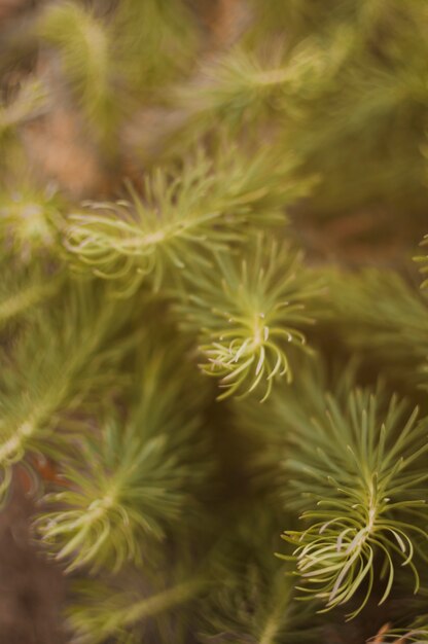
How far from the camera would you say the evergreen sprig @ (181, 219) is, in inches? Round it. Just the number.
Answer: 13
